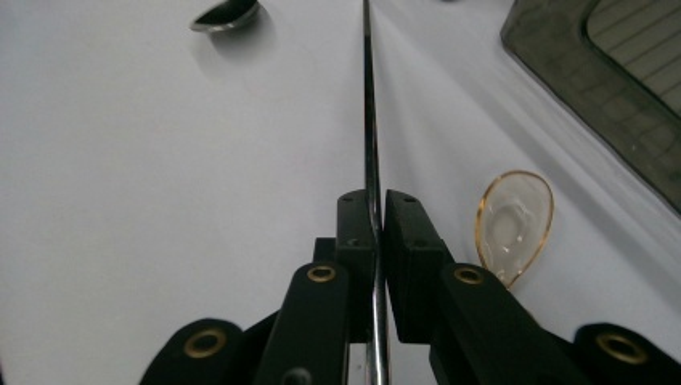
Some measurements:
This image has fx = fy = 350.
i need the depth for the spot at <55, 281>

Roughly 15.3 cm.

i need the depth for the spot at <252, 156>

Roughly 16.7 cm.

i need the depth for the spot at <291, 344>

Roughly 5.1 cm.

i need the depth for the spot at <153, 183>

Roughly 16.7 cm.

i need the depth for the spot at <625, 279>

Roughly 13.5 cm.

